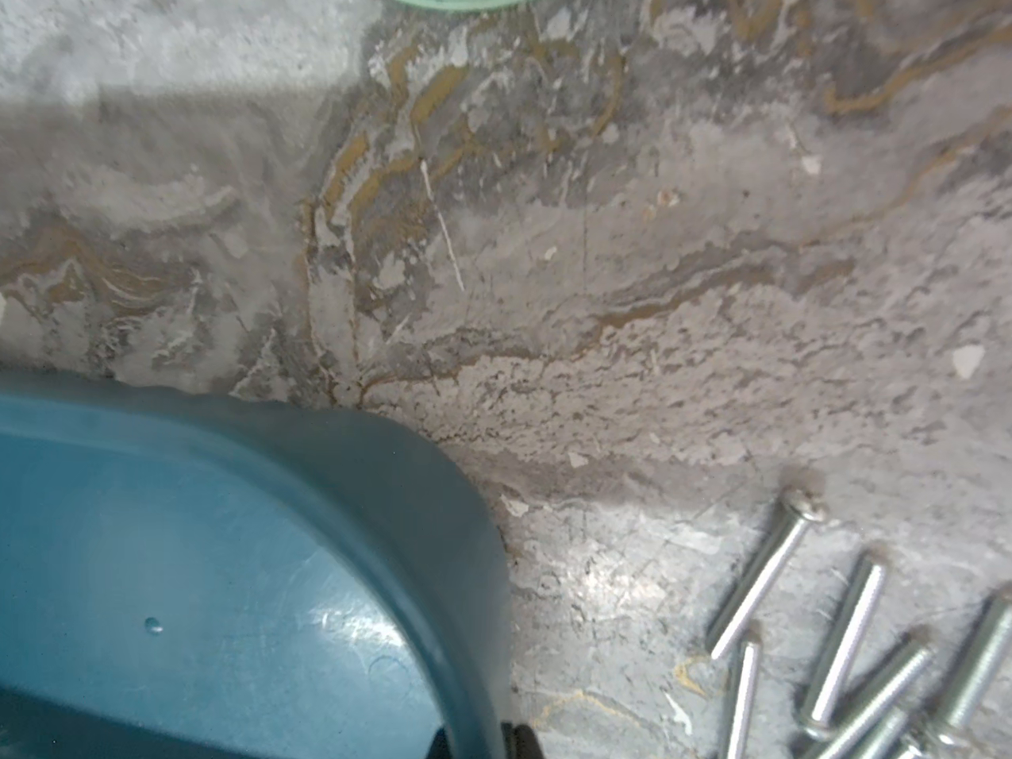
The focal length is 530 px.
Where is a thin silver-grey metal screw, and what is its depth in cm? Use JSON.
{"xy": [802, 510], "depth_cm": 11.2}
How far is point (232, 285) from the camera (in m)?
0.133
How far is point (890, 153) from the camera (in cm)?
9.6
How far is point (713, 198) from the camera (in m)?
0.104
